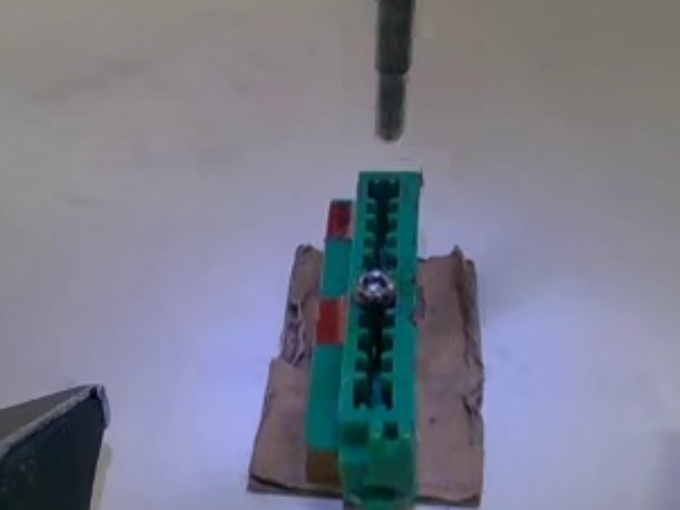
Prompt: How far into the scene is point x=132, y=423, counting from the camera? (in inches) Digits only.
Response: 4.4

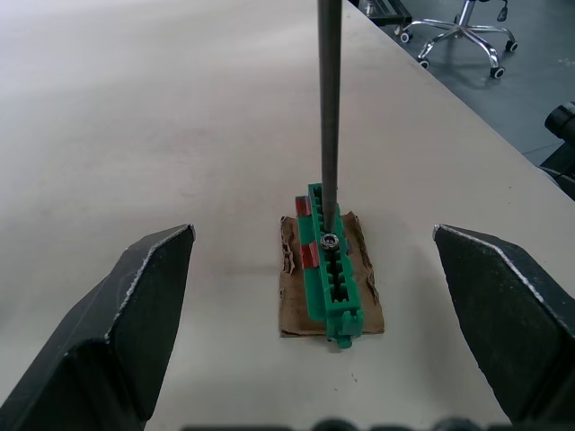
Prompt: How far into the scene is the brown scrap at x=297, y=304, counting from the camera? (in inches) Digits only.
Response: 4.0

